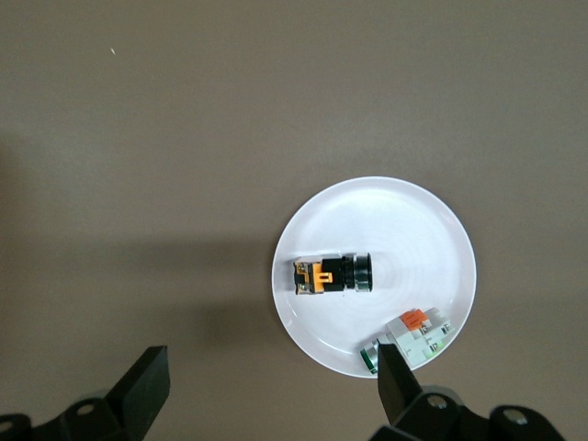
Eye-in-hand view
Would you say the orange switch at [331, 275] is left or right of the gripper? right
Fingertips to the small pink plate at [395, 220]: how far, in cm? 20.6 centimetres
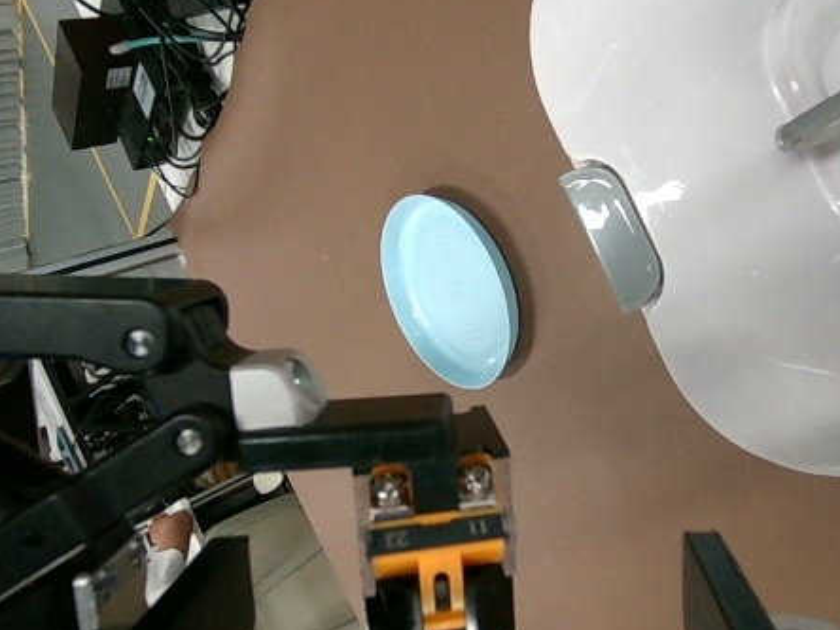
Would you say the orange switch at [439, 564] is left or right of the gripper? left
